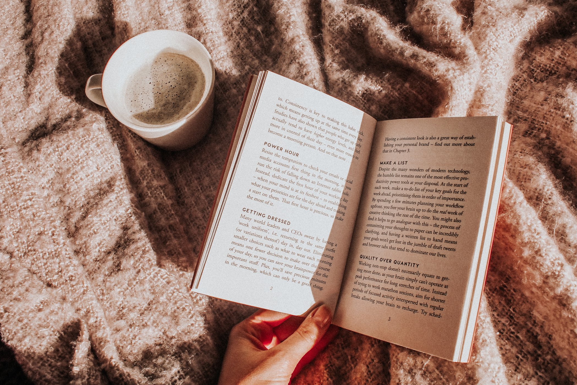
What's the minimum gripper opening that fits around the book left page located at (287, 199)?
Best guess: 0.103 metres.
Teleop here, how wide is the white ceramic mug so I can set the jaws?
Around 0.091 metres, I'd say.
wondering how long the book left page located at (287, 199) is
That's around 0.167 metres.
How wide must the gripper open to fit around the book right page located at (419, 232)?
Roughly 0.091 metres.
